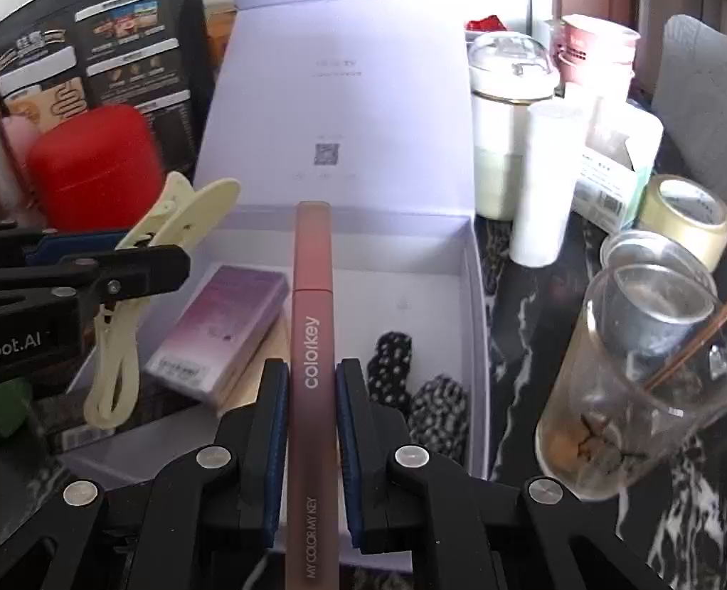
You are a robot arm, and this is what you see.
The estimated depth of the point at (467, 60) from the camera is 31.9 cm.
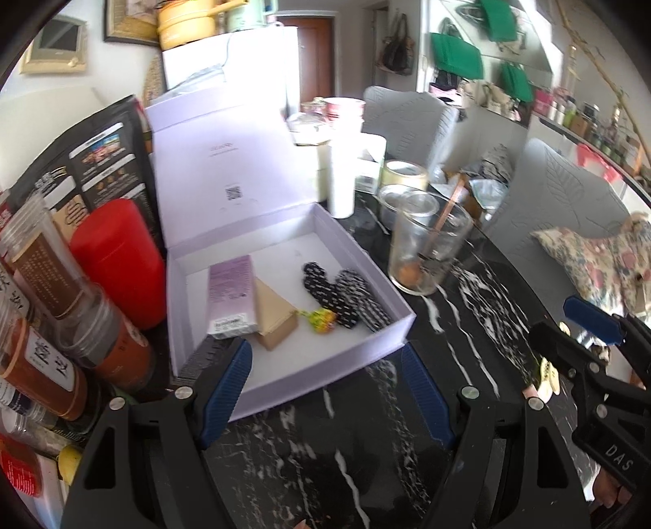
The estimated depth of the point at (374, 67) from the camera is 211.1 cm.
